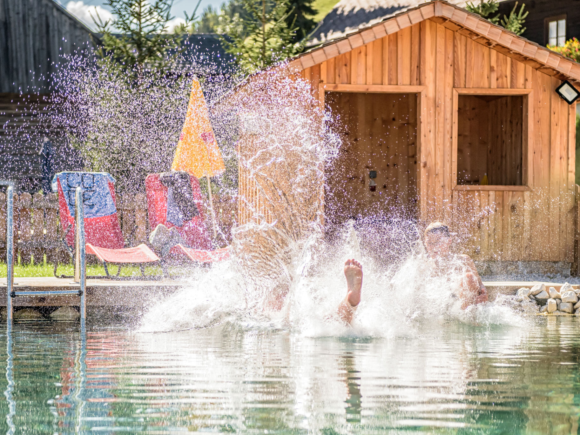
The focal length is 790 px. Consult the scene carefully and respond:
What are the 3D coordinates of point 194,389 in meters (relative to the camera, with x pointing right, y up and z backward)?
(-0.54, -0.98, -4.46)

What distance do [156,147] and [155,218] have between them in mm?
5900

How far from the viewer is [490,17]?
23.8m

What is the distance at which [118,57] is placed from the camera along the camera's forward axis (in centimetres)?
1699

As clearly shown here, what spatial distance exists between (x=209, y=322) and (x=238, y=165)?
5.25 metres

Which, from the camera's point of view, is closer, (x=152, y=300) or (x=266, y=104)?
(x=152, y=300)

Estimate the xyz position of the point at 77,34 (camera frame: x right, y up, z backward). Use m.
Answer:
(-5.95, 5.15, -22.21)

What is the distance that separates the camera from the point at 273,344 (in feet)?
21.0

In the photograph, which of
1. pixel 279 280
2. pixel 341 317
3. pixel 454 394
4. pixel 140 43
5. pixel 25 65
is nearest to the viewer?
pixel 454 394

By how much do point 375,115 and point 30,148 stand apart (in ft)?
38.2

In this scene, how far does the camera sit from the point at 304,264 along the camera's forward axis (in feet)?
28.5

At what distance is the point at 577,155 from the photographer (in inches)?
923

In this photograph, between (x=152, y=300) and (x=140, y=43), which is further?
(x=140, y=43)

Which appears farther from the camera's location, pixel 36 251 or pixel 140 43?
pixel 140 43

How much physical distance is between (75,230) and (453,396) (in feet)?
20.4

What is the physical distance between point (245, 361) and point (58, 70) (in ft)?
60.6

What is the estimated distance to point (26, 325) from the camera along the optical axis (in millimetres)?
7634

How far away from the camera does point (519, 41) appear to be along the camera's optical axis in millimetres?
10969

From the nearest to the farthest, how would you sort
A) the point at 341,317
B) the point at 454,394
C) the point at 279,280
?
1. the point at 454,394
2. the point at 341,317
3. the point at 279,280

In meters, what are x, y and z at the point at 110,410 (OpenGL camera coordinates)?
(-0.91, -0.97, -3.97)

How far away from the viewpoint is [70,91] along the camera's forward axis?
21.6 m

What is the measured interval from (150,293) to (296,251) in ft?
7.22

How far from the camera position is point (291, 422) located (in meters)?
3.71
